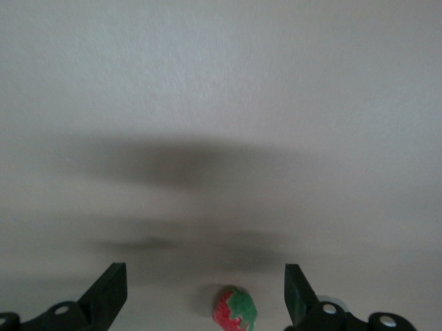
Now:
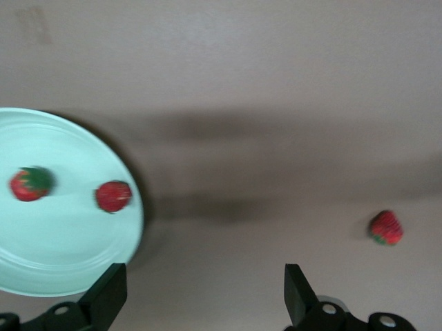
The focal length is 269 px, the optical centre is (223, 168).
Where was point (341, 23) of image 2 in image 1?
[196, 30]
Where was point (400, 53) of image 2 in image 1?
[275, 93]
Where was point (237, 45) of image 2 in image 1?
[29, 15]
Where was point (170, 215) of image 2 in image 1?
out of view
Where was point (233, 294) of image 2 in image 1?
out of view
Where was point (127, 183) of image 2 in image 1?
out of view
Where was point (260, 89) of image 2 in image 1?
[61, 91]
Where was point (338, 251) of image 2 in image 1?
out of view
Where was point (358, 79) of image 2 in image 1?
[214, 114]
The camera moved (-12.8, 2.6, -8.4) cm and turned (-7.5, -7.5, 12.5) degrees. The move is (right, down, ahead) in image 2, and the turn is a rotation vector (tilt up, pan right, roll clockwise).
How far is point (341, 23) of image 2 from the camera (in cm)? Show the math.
Match in image 1: (196, 30)
Lens distortion: small
With the camera's turn undone = (196, 30) rotated by (7.5, 7.5, -12.5) degrees = (195, -9)
Disparity in x = 195 - 341 = -146 px
Pixels from centre = 195 - 223 = -28 px
Depth = (focal length × move right - pixels from centre × move ahead) / disparity = (269 × (-12.8) - (-28) × (-8.4)) / (-146) = (-3443.2 - 235.2) / (-146) = -3678.4 / (-146) = 25.2 cm
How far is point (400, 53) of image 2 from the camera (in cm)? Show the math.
Match in image 1: (275, 93)
Lens distortion: small
With the camera's turn undone = (275, 93) rotated by (7.5, 7.5, -12.5) degrees = (293, 36)
Disparity in x = 293 - 400 = -107 px
Pixels from centre = 293 - 223 = 70 px
Depth = (focal length × move right - pixels from centre × move ahead) / disparity = (269 × (-12.8) - 70 × (-8.4)) / (-107) = (-3443.2 - (-588)) / (-107) = -2855.2 / (-107) = 26.7 cm
